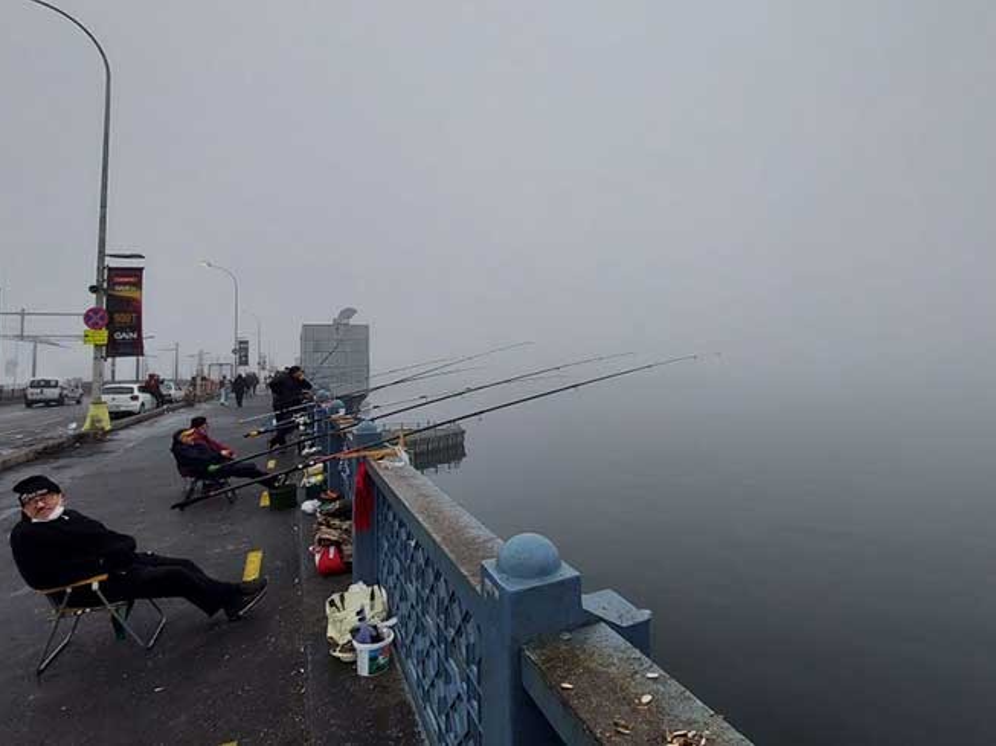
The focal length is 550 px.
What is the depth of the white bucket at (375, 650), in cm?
345.9
